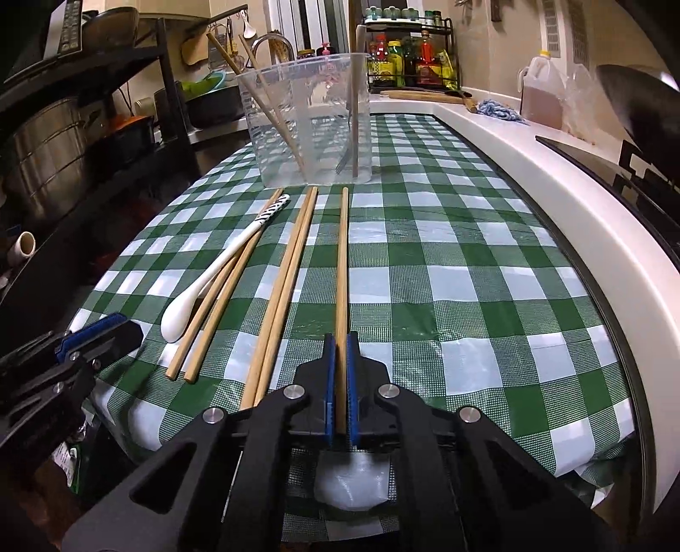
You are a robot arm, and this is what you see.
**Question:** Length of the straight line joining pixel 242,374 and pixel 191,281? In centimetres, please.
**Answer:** 10.8

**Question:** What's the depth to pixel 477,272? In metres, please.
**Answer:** 0.166

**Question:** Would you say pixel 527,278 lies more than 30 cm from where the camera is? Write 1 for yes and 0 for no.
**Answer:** 0

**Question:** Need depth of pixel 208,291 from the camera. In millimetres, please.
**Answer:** 174

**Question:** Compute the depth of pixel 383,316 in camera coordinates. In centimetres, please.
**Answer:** 15.0

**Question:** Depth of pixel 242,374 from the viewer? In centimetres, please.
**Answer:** 12.6

